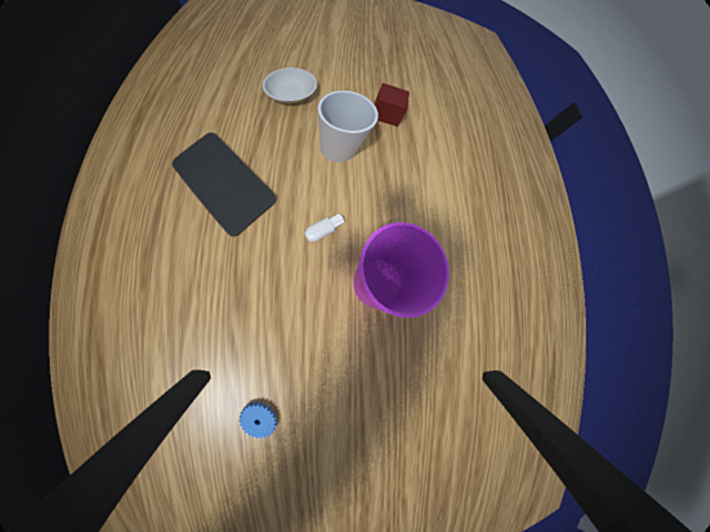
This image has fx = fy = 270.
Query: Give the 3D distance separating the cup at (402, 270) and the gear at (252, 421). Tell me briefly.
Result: I'd say 240 millimeters.
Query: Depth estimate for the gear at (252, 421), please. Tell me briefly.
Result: About 245 millimeters from the camera.
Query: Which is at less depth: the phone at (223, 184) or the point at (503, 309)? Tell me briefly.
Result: Going with the phone at (223, 184).
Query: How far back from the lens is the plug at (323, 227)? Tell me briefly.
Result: The depth is 306 millimeters.
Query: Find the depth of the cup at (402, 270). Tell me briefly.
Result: Close to 316 millimeters.
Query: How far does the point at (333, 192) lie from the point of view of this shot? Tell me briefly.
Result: It's 333 millimeters away.
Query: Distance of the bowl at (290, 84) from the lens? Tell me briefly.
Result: The bowl at (290, 84) sits about 352 millimeters away.
